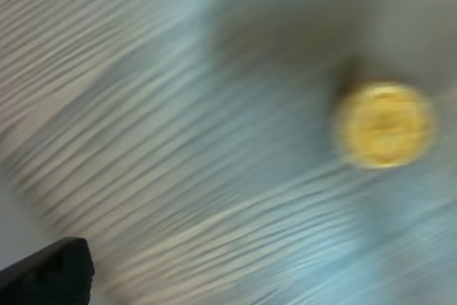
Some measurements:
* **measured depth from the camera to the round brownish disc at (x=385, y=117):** 0.245 m
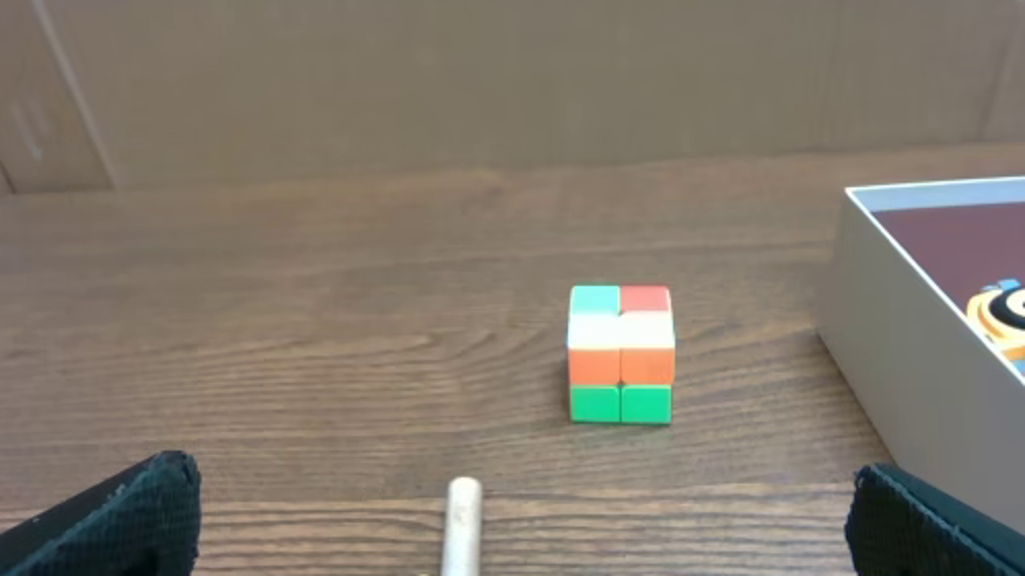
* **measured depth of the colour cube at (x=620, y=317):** 0.320 m
